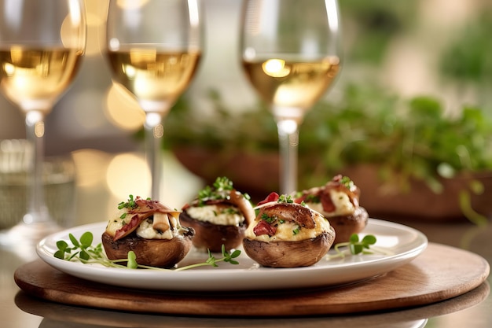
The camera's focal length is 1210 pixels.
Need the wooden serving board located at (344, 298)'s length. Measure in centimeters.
27.5 cm

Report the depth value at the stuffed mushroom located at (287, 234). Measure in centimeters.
74.8 cm

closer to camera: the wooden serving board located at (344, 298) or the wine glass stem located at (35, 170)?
the wooden serving board

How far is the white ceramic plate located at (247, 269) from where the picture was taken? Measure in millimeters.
739 mm

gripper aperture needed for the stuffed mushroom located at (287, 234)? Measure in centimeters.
5.5 cm

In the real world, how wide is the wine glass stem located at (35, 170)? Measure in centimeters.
1.0 cm

